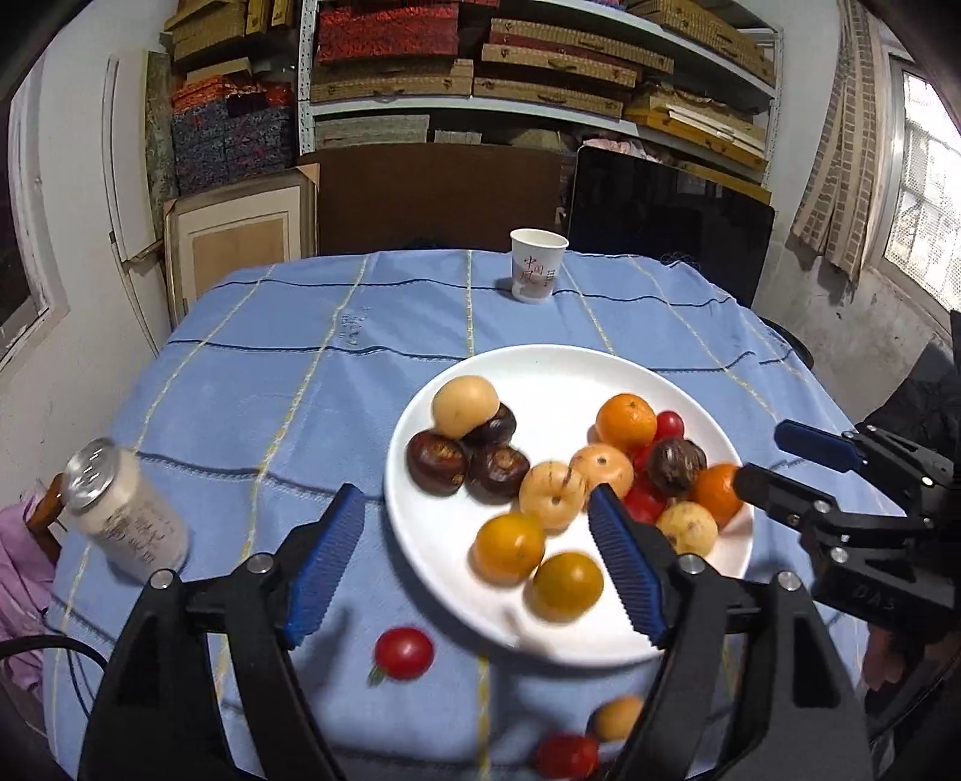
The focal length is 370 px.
<question>If this photo were mirrored horizontally, would the red tomato near (668, 421) appear to the right or left of the dark fruit near (435, 459)?</question>
<answer>left</answer>
<question>If I want to set a napkin beside the red tomato near (668, 421) on the side away from the dark fruit near (435, 459), which side of the red tomato near (668, 421) is that in the image, right or left?</question>
<answer>right</answer>
<question>If a lamp at the camera lit two equally pale objects, which would get less light, the dark fruit near (435, 459) or the paper cup?</question>
<answer>the paper cup</answer>
<question>Is `depth(the paper cup) - depth(the dark fruit near (435, 459))` negative or positive?</question>
<answer>positive</answer>
<question>If each object's y is its pixel distance from the top edge of the image, which is nearer zero, the paper cup or the red tomato near (668, 421)?</question>
<answer>the paper cup</answer>
